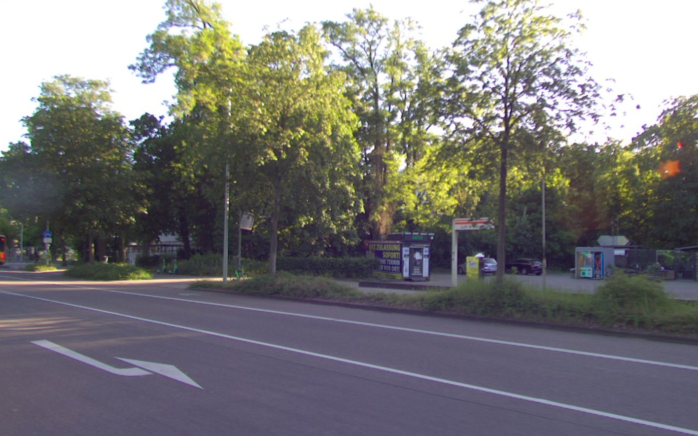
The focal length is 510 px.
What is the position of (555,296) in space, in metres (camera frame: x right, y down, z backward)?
(5.12, 1.90, -12.19)

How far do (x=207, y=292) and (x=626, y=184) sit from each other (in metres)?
43.5

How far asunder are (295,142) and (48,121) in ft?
77.3

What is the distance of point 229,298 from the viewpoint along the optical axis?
18997 mm

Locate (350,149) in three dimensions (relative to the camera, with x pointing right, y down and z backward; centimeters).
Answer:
(8, -284, -2196)

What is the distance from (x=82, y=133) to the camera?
34.3 meters

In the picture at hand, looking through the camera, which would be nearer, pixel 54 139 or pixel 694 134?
pixel 54 139

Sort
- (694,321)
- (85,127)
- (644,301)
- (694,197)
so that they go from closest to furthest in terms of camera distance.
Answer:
(694,321), (644,301), (85,127), (694,197)

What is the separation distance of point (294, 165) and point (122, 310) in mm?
7110

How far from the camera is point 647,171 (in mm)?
63992

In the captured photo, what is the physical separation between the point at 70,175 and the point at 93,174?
8.74 feet

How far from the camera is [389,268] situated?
36381 mm

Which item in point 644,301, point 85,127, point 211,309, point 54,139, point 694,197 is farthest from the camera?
point 694,197

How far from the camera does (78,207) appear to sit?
103 feet

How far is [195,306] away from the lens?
15386 mm

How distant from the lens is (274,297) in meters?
18.7

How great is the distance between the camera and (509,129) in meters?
13.9

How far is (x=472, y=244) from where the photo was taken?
150 feet

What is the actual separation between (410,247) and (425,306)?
21.4 m

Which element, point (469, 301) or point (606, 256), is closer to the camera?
point (469, 301)

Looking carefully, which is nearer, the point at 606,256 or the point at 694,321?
the point at 694,321

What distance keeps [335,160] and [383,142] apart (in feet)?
100

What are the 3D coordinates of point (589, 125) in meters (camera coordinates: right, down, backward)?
(6.78, -2.52, -13.92)
